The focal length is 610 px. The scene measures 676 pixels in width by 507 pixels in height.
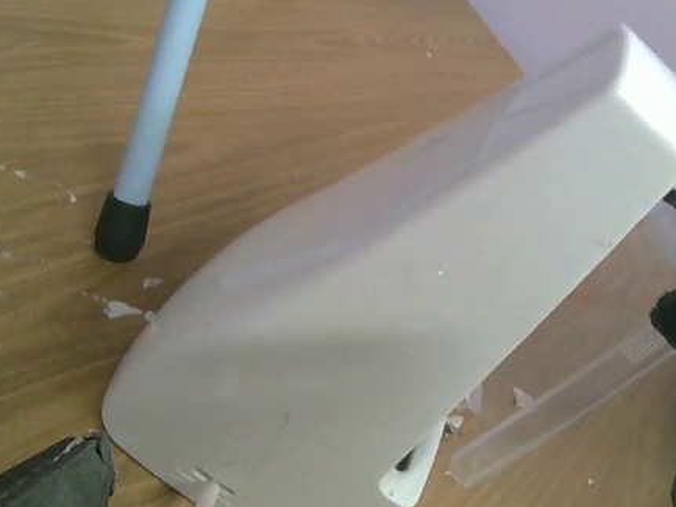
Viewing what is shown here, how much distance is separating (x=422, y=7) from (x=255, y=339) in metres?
0.506

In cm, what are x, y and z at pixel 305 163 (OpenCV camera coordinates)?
(-1.9, -5.3, 36.1)

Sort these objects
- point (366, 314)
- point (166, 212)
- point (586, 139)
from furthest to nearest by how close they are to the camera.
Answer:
point (166, 212)
point (366, 314)
point (586, 139)

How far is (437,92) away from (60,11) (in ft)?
0.948

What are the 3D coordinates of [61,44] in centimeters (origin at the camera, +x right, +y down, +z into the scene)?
(-13.5, -10.3, 30.9)

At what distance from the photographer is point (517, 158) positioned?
117 mm

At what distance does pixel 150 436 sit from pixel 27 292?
79 millimetres

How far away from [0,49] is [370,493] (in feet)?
0.833

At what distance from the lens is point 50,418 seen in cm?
21.5

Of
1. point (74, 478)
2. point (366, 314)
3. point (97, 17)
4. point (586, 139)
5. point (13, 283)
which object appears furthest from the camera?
point (97, 17)

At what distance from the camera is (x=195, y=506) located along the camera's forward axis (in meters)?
0.222

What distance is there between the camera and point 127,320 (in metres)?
0.250

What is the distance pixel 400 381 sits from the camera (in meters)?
0.151

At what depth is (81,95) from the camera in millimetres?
298

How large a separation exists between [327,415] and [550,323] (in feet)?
0.946

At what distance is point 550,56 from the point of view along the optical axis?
664mm

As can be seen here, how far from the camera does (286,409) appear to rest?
0.167 meters

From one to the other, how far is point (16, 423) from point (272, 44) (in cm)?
28.5

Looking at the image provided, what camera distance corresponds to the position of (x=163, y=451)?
202 millimetres

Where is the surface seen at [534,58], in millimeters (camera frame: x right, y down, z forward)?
(222, -220, 675)

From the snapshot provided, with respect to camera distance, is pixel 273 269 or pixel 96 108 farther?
pixel 96 108

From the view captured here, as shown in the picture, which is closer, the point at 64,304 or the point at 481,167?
the point at 481,167

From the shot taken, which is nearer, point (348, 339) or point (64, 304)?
point (348, 339)
